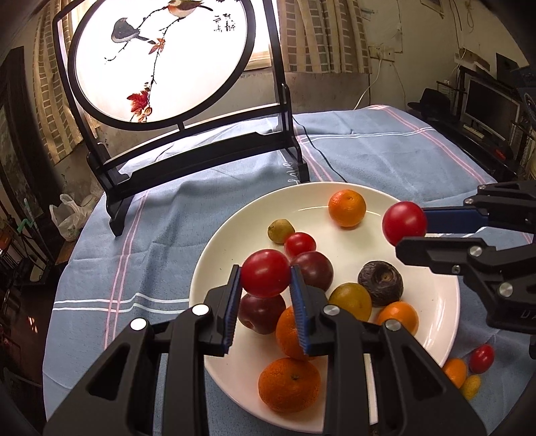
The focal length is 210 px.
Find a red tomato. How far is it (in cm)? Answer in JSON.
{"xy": [265, 274], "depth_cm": 10.8}
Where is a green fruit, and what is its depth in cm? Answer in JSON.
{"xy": [280, 229], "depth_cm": 21.1}
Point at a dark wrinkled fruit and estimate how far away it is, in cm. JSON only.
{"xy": [380, 277], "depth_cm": 15.4}
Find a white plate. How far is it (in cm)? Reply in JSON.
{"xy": [434, 295], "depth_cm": 13.9}
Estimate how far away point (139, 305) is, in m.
0.18
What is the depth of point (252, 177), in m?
0.35
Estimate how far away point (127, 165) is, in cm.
47.1
